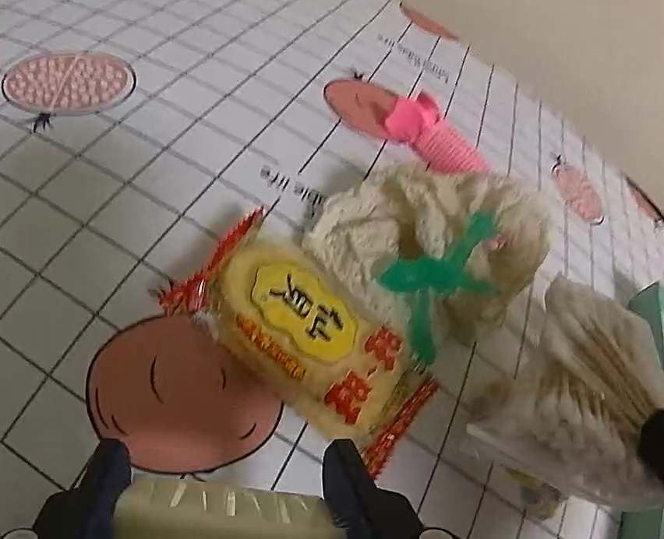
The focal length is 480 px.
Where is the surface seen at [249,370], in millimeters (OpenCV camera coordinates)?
(-31, 38, 174)

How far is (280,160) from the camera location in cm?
25.0

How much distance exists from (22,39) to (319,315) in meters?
0.272

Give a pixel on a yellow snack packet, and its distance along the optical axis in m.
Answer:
(303, 339), 0.160 m

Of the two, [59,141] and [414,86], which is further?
[414,86]

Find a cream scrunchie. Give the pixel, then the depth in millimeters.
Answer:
(428,242), 209 millimeters

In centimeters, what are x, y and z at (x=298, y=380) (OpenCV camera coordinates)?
(-1.1, 3.7, 15.7)

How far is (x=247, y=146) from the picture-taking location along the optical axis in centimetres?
25.0

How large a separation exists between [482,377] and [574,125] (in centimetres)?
32.0

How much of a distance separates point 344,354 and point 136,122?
16.9 cm

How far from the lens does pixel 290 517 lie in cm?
9.4

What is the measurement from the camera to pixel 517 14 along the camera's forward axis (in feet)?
1.299

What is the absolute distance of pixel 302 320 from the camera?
16.4 centimetres

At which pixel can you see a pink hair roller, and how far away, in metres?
(432, 133), 0.280 metres

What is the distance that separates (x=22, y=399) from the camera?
142mm

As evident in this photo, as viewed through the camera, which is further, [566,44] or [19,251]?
[566,44]

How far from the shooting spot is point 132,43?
0.895 feet

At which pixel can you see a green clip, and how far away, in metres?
[432,281], 0.205 metres

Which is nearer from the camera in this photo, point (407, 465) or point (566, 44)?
point (407, 465)

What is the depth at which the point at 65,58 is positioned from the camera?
24.7 cm

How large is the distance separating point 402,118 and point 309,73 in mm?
72
